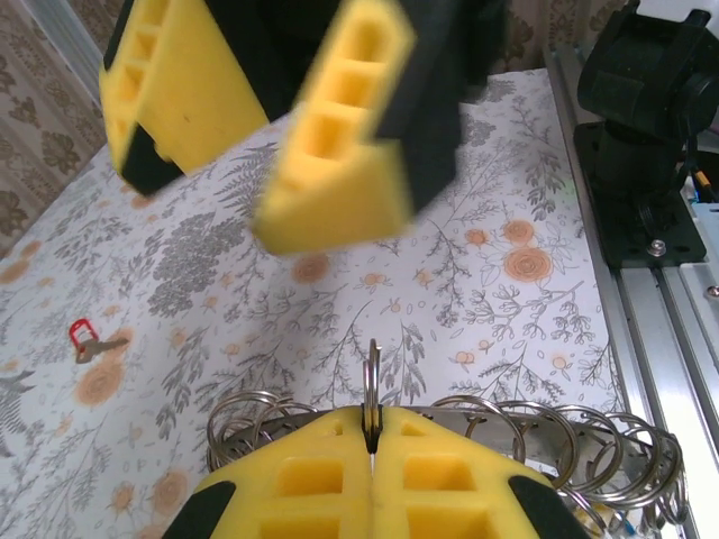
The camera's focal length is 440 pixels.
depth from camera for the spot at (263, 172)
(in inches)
22.4 in

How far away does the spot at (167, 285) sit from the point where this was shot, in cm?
46.7 cm

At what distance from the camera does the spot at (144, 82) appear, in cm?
12.4 cm

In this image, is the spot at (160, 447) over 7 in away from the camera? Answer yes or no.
yes

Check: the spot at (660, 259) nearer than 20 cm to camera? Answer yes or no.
no

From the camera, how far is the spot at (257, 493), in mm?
61 mm

